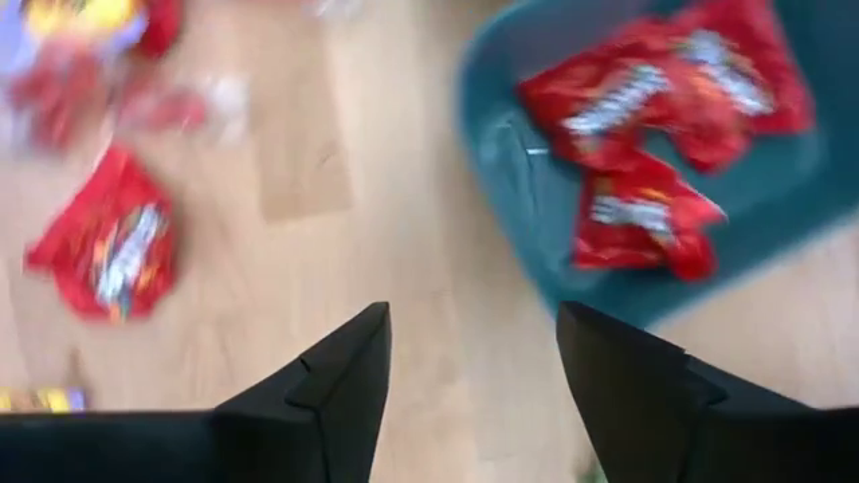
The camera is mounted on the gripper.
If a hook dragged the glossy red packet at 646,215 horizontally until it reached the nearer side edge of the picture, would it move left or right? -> right
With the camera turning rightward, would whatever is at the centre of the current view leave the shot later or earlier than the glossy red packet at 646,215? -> earlier
